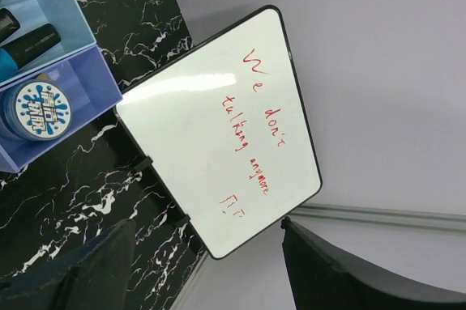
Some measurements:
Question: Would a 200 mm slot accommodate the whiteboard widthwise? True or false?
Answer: False

